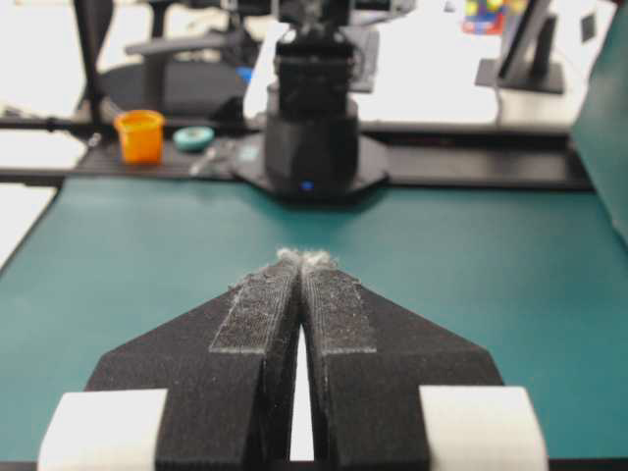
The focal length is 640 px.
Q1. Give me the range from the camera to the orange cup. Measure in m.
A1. 0.894 m

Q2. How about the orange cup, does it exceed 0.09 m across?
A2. no

